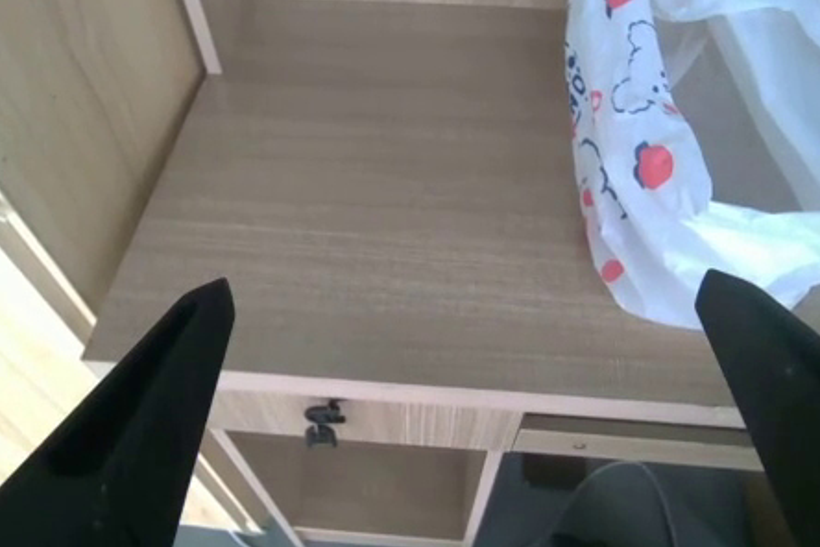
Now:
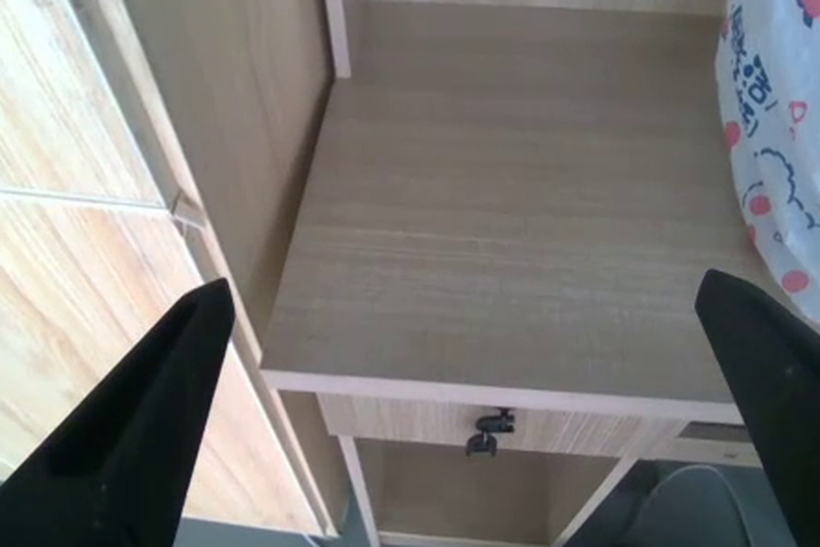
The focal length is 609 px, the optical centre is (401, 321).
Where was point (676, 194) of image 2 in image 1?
[524, 188]
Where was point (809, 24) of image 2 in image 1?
[609, 16]
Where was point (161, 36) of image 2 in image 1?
out of view
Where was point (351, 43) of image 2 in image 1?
[219, 41]
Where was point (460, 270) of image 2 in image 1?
[294, 262]
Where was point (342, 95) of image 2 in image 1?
[211, 91]
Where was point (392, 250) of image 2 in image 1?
[231, 243]
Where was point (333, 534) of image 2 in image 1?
[256, 530]
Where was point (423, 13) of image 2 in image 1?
[306, 12]
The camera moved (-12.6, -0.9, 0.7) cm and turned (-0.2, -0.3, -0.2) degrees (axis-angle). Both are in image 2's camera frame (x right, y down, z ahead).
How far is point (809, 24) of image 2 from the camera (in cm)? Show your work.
Same point in image 1: (609, 16)
Lens distortion: small
Corrected for the turn = (609, 16) rotated by (0.2, 0.3, 0.2) degrees = (614, 14)
Shift in x = 614 − 809 = -195 px
Pixels from centre = 614 − 401 = 213 px
Depth = (focal length × move right − pixels from centre × move ahead) / shift = (609 × (-12.6) − 213 × 0.7) / (-195) = (-7673.4 − 149.1) / (-195) = -7822.5 / (-195) = 40.1 cm
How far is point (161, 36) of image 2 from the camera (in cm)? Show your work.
Same point in image 1: out of view, so can't triangulate
Estimated depth ≈ 30.2 cm
